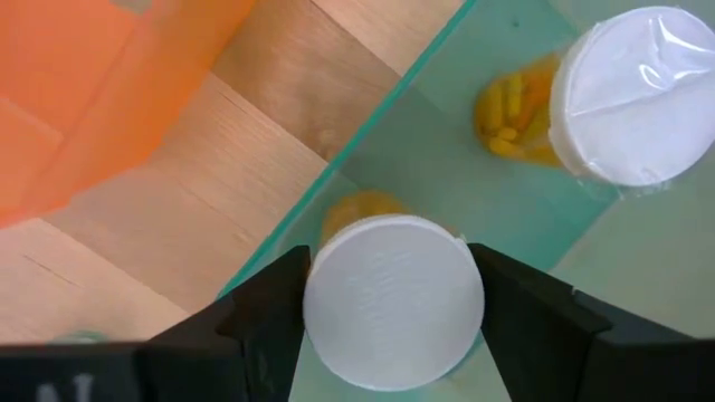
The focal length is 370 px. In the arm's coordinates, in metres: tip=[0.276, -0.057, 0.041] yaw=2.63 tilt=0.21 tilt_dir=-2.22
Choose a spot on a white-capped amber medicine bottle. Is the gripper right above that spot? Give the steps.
White-capped amber medicine bottle: pixel (393, 300)
Spot straight below the gripper: (392, 262)
Offset right in the image ≈ -0.003 m
Offset up in the image ≈ 0.002 m
Image right, in the arm's axes = (cos(yaw), sin(yaw)) = (cos(2.63), sin(2.63)) = (-0.872, 0.490)
Image up, in the arm's axes = (-sin(yaw), cos(yaw)) = (-0.490, -0.872)
Move = offset right × image right + offset up × image up = -0.003 × (-0.872, 0.490) + 0.002 × (-0.490, -0.872) = (0.002, -0.003) m
Goal = tip + move = (0.276, -0.057) + (0.002, -0.003) = (0.278, -0.060) m
Distance to move = √(0.002² + (-0.003)²) = 0.004 m
Lined up (within 0.02 m)? 0.004 < 0.02, so yes
